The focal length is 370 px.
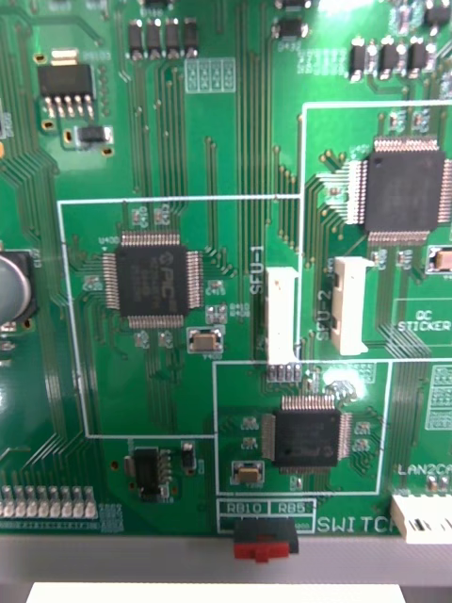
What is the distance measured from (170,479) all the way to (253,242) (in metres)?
0.04

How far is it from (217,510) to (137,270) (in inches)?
1.63

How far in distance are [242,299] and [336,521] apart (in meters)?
0.04

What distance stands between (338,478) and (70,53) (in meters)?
0.07

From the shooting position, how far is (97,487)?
6.1 centimetres

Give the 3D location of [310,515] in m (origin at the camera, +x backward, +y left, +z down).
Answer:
(-0.061, -0.015, 0.035)

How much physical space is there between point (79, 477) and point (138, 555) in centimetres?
1.8

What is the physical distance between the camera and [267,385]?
0.06 m

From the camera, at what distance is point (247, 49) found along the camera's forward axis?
0.04m

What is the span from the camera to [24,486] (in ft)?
0.20

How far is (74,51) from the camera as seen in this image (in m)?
0.04

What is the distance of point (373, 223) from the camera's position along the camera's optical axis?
4.9 centimetres

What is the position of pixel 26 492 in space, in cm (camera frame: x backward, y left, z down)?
(-6.1, 3.2, 3.2)

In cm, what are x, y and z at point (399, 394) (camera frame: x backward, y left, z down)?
(-5.5, -2.7, 1.4)

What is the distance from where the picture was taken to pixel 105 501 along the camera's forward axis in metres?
0.06

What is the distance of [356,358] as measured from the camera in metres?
0.05

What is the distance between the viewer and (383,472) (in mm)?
58

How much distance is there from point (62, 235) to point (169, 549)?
0.180 feet
